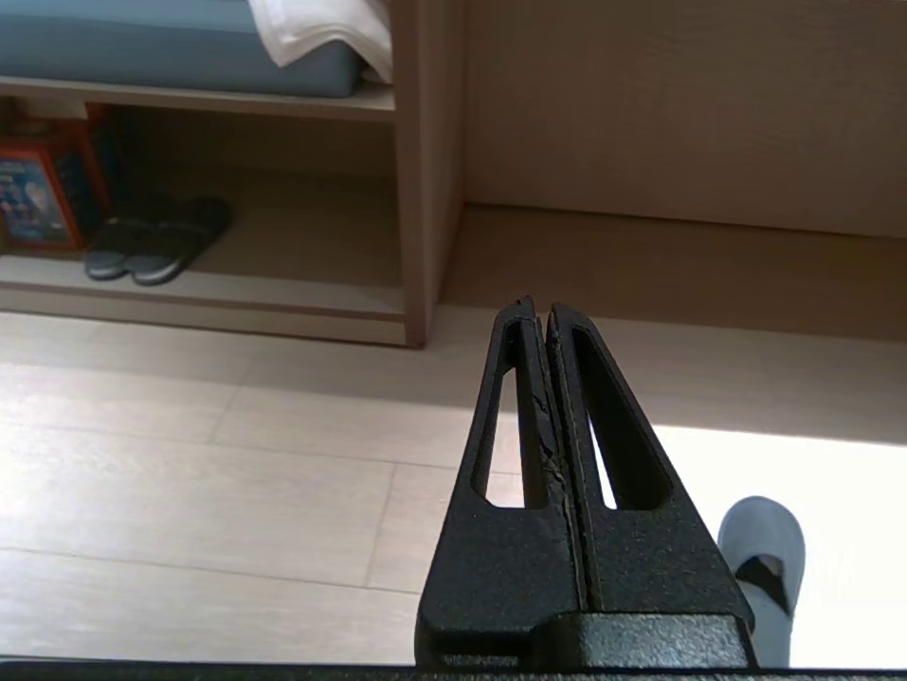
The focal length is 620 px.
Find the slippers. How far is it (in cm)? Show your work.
Position in the image: (762, 549)
Edge pixels: (746, 498), (792, 629)
Span in pixels = √((792 − 746)² + (629 − 498)²) = 139 px
True span ≈ 17.2 cm
Distance = focal length × true span / span in pixels = 620 × 17.2 / 139 = 76.7 cm
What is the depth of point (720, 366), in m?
1.097
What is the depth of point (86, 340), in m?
1.073
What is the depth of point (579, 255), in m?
1.334
